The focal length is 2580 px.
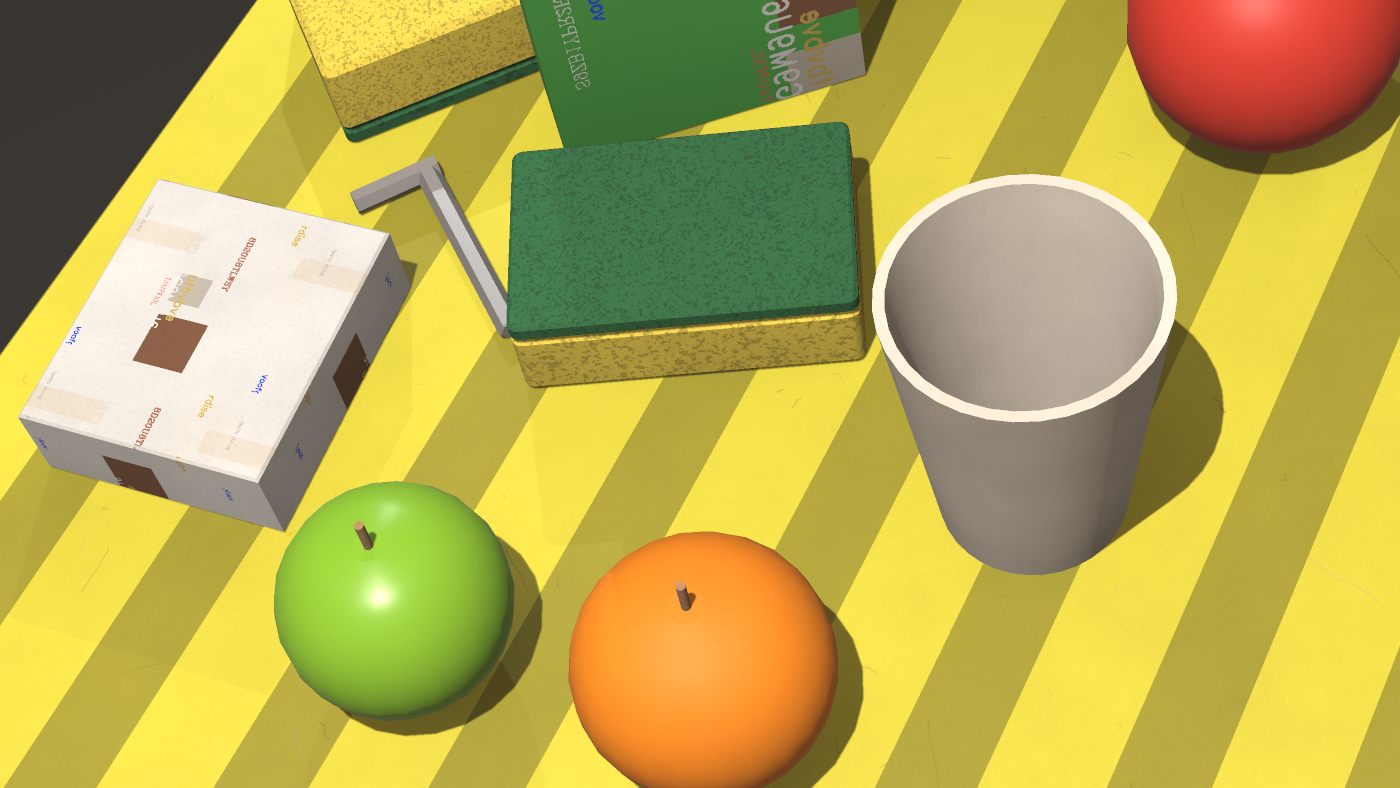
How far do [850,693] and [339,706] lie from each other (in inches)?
5.16

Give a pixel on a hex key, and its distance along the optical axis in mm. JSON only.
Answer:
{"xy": [450, 224], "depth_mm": 759}

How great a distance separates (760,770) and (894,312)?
0.380ft

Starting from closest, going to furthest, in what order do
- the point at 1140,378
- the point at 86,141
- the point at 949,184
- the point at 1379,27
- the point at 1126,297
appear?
the point at 1140,378, the point at 1126,297, the point at 1379,27, the point at 949,184, the point at 86,141

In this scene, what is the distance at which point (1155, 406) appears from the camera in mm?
700

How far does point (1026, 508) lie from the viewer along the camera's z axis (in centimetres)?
63.9

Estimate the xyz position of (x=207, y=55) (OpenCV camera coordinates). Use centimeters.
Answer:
(-33.7, -23.1, 176.2)

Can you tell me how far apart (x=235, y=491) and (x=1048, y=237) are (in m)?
0.231

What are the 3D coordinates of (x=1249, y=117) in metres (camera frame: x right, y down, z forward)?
(0.150, -0.075, 0.702)

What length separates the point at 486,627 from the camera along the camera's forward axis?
64.9 centimetres

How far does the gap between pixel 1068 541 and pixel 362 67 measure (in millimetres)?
259

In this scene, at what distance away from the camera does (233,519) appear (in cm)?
72.0

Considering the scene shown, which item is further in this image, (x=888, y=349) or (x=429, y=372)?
(x=429, y=372)

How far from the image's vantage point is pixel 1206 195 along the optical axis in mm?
736

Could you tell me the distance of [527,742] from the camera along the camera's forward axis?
0.670 m

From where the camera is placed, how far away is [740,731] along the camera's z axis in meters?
0.611

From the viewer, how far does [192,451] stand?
0.700m

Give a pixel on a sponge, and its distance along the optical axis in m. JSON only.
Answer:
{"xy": [685, 255], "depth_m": 0.711}

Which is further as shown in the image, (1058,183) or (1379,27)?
(1379,27)
